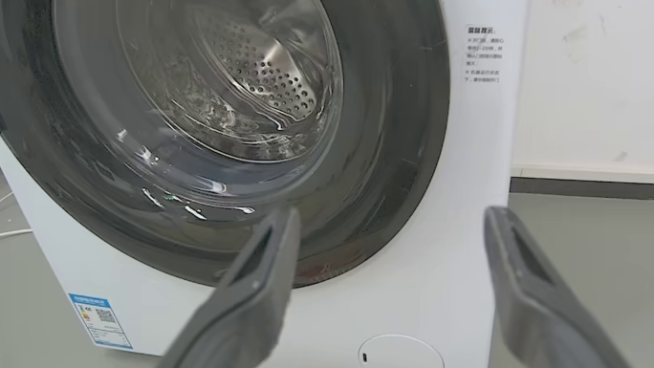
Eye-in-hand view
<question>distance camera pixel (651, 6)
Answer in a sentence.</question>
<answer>The estimated depth of pixel (651, 6) from the camera is 32.1 in.</answer>
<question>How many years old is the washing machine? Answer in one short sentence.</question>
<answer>The photo doesn't show how old the washing machine is, so I can't tell.</answer>
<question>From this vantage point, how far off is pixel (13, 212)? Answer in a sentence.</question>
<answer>The camera depth at pixel (13, 212) is 49.9 in.</answer>
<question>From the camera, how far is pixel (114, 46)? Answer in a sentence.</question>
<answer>Pixel (114, 46) is at a depth of 21.1 in.</answer>
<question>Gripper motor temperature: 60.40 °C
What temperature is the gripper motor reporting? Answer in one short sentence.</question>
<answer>The gripper motor is reporting 60.40 °C.</answer>
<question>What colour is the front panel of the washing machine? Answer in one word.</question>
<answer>White</answer>
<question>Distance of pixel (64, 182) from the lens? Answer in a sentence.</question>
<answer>Pixel (64, 182) appears at a camera distance of 22.0 in.</answer>
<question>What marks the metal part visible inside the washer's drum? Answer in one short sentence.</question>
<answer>It is dotted with many small round holes.</answer>
